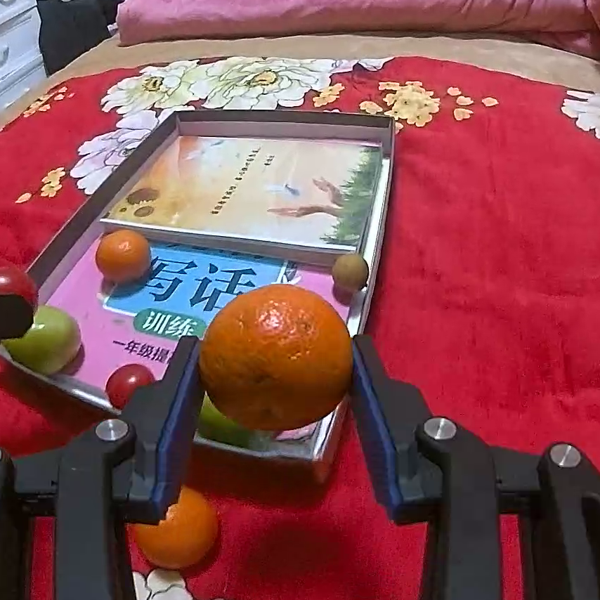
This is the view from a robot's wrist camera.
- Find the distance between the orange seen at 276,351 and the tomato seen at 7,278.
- 133mm
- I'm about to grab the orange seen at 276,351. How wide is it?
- 38mm
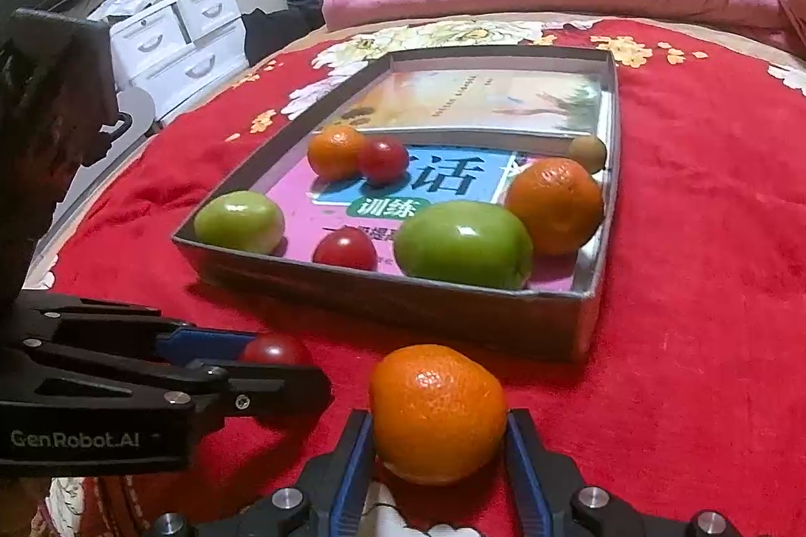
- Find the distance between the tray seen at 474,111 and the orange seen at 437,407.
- 234mm
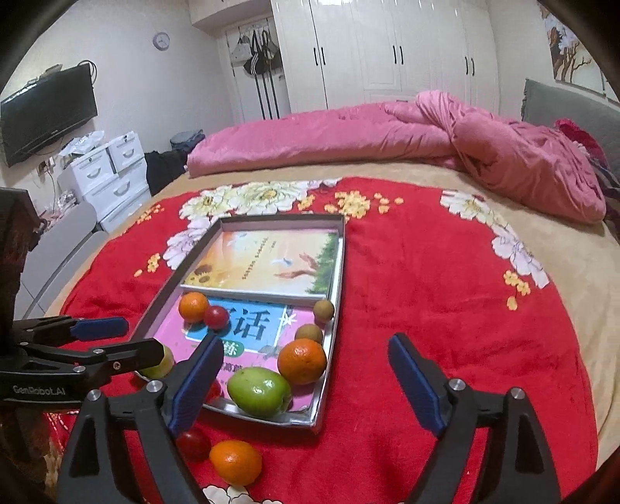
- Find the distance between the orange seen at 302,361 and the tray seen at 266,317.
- 94mm
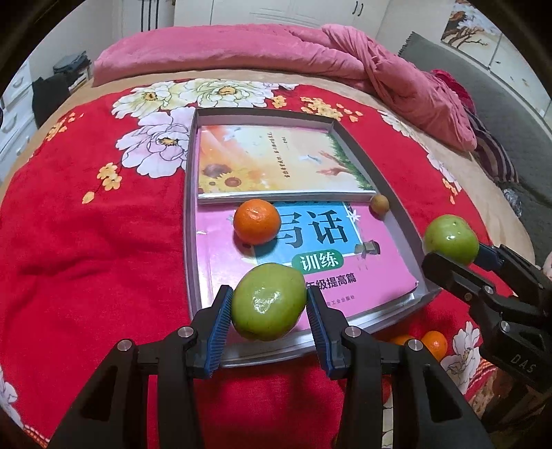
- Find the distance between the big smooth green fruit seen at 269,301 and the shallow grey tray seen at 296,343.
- 72mm
